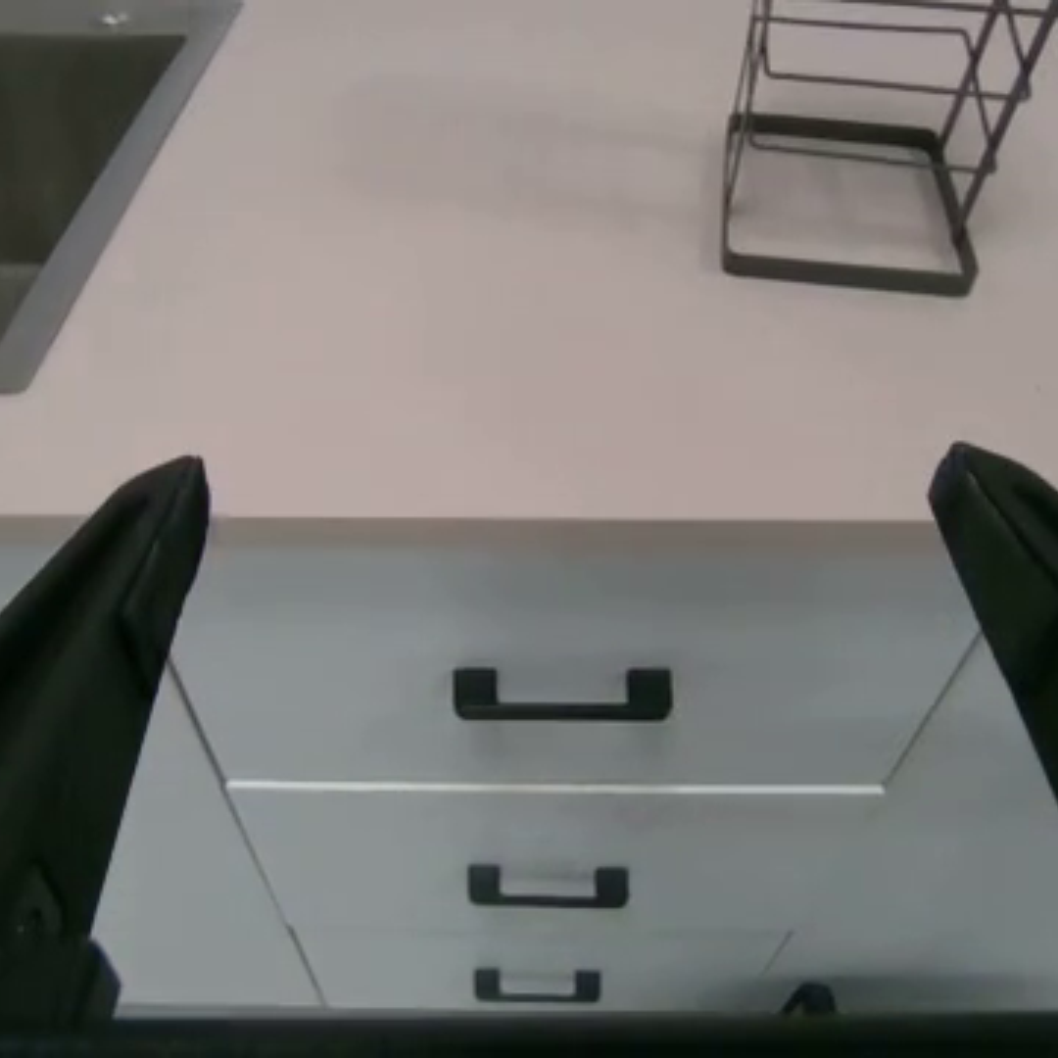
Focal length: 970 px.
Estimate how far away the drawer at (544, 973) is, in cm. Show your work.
Real size ≈ 36.7 cm
Edge pixels: (315, 971), (759, 975)
Size in pixels = √((759 − 315)² + (975 − 971)²) = 444 px
Distance = focal length × real size ÷ size in pixels = 970 × 36.7 ÷ 444 = 80.2 cm
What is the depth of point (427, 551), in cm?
37.4
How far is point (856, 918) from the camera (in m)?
0.708
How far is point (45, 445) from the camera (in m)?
0.380
